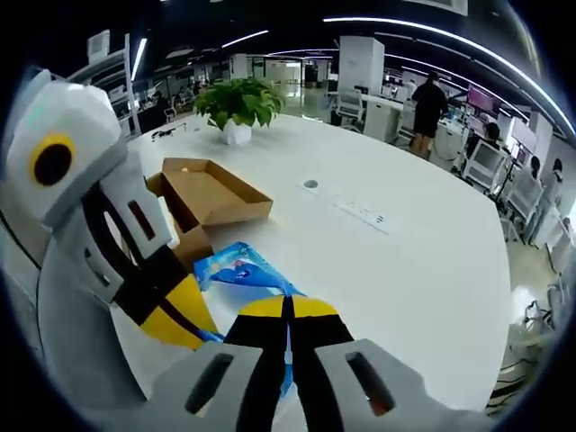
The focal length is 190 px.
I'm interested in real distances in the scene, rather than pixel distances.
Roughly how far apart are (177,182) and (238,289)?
0.986 feet

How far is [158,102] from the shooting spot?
12.155 feet

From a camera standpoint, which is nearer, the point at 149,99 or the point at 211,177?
the point at 211,177

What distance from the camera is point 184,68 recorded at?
4.171 meters

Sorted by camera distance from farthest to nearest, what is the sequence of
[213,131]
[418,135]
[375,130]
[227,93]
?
1. [375,130]
2. [418,135]
3. [213,131]
4. [227,93]

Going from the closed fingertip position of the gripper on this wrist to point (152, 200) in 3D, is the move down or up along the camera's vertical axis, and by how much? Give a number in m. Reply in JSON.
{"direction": "up", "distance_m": 0.063}

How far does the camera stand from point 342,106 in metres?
2.813

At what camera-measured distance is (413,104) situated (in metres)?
1.982

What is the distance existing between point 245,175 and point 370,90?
5139 mm

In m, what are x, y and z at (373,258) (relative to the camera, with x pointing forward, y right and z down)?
(0.334, 0.166, 0.089)

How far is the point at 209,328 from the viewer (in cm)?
9.0

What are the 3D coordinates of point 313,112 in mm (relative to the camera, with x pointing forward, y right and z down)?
(4323, 642, -2542)

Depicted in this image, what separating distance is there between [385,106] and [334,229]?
2.842 m

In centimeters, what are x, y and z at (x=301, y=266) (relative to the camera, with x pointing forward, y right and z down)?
(32.9, 2.3, 9.6)

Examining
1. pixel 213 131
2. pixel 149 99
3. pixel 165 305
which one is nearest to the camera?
pixel 165 305

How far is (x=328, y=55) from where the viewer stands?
13.979 ft

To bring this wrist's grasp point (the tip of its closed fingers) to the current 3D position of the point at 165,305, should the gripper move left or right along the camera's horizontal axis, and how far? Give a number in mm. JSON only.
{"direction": "left", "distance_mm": 81}

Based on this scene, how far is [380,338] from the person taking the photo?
21.7cm

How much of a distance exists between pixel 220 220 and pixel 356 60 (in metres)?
5.633

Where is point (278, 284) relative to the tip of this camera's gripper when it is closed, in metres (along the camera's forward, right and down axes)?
(0.020, -0.019, 0.004)

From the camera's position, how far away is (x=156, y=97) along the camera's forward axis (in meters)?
3.758

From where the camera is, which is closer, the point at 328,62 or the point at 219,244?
the point at 219,244

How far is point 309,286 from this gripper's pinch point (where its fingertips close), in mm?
185

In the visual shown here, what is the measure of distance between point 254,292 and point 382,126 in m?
3.036

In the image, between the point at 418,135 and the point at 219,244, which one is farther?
the point at 418,135

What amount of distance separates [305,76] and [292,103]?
4.805 feet

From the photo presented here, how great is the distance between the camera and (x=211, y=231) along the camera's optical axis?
0.392m
